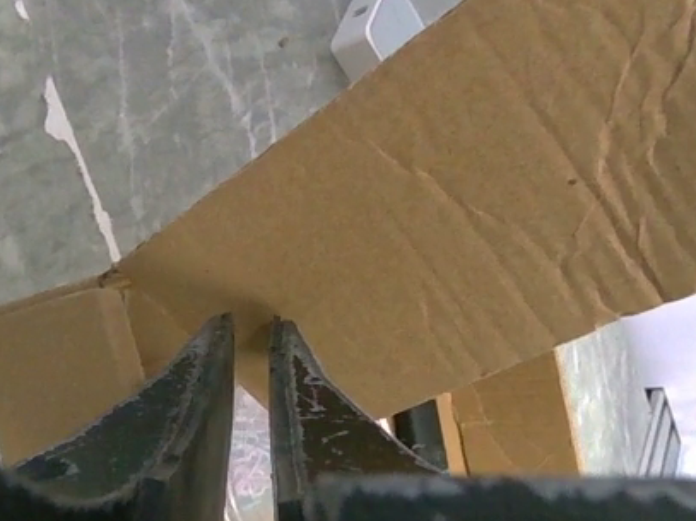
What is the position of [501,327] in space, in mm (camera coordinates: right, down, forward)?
(30, 13, 148)

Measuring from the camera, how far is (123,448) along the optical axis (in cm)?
8.0

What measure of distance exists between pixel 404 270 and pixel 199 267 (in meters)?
0.043

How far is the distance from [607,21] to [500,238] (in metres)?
0.041

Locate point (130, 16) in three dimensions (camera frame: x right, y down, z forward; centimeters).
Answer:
(-8.0, -9.0, 26.4)

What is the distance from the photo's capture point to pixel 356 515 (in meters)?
0.034

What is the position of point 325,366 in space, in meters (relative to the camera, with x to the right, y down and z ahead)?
(-0.005, 0.022, 0.158)

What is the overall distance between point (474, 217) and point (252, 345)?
55 mm

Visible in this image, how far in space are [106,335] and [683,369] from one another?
807 millimetres

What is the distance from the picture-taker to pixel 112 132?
24.5cm

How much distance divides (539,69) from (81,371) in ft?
0.377

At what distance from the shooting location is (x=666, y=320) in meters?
0.827

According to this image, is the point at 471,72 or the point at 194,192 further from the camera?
the point at 194,192

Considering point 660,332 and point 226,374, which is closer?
point 226,374

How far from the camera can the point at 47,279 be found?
213mm

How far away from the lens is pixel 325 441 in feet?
0.277

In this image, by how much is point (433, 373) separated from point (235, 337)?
0.140 ft

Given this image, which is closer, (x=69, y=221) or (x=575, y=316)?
(x=575, y=316)

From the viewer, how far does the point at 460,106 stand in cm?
13.2

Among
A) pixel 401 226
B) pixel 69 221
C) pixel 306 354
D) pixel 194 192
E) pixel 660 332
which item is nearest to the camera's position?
pixel 306 354

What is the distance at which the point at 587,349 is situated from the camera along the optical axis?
2.136ft

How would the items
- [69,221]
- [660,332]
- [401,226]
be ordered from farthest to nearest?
[660,332] > [69,221] > [401,226]

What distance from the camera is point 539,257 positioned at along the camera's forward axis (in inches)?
5.52
